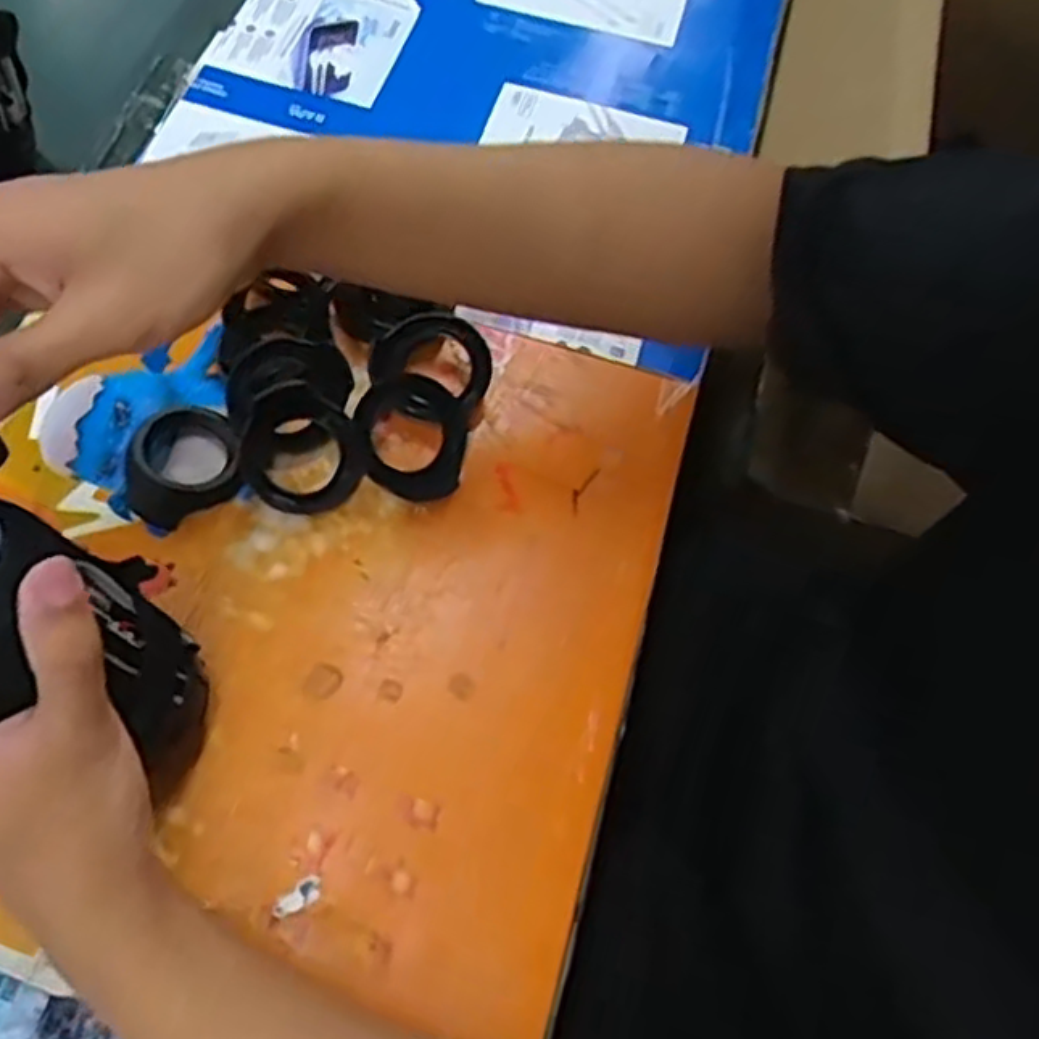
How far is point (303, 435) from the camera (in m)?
0.50
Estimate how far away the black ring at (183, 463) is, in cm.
51.0
